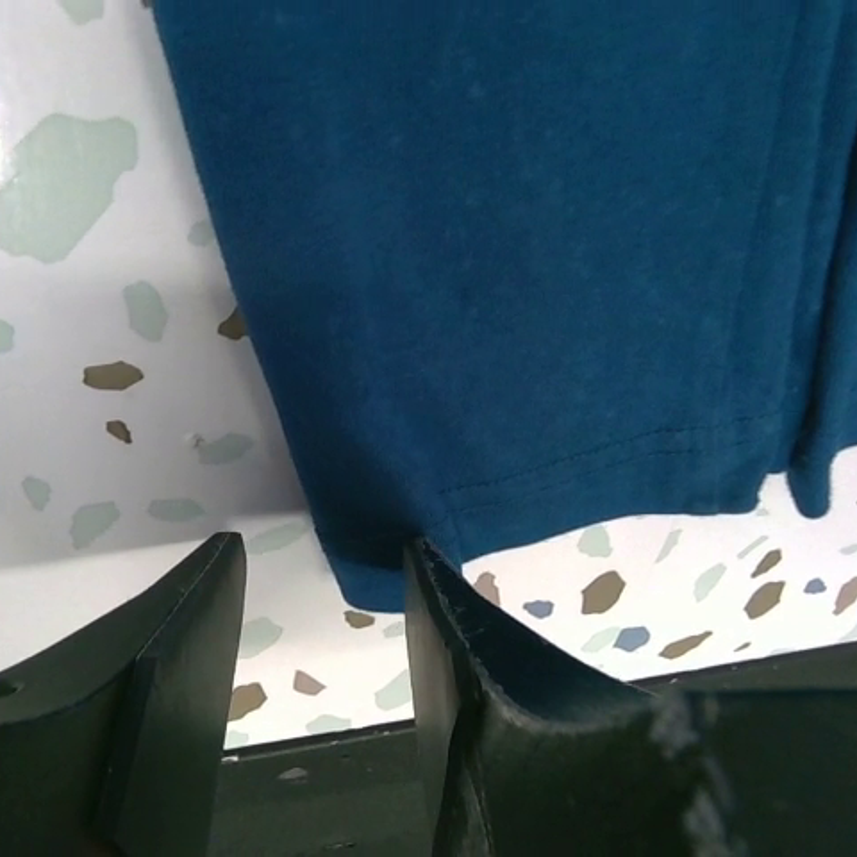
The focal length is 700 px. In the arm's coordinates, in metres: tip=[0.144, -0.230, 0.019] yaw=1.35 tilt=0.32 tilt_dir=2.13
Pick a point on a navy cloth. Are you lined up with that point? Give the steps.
Navy cloth: pixel (572, 259)
Where the gripper would land: (316, 530)
Gap right in the image: about 0.051 m
Gap up in the image: about 0.057 m
Image right, in the arm's axes = (cos(yaw), sin(yaw)) = (cos(1.35), sin(1.35)) = (0.219, 0.976)
Image up, in the arm's axes = (-sin(yaw), cos(yaw)) = (-0.976, 0.219)
Move = gap right * image right + gap up * image up = 0.051 * (0.219, 0.976) + 0.057 * (-0.976, 0.219) = (-0.044, 0.062) m
Goal = tip + move = (0.144, -0.230) + (-0.044, 0.062) = (0.100, -0.168) m
Distance to move = sqrt((-0.044)^2 + 0.062^2) = 0.076 m
Lined up (within 0.02 m)? 0.076 >= 0.02, so no
